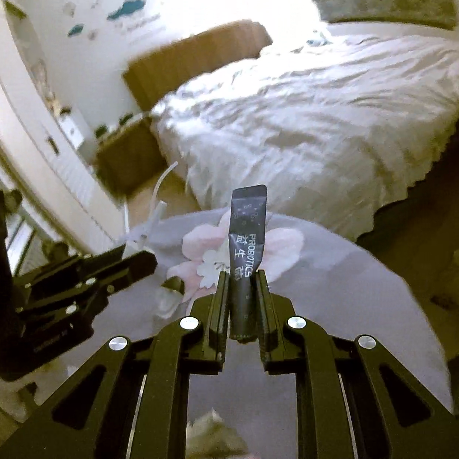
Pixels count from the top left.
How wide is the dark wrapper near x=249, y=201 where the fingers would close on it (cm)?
about 1.6 cm
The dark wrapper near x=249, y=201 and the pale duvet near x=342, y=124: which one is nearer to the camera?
the dark wrapper
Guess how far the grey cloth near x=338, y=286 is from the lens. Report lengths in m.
about 0.182 m
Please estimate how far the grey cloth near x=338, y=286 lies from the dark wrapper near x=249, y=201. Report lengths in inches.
about 4.4 in
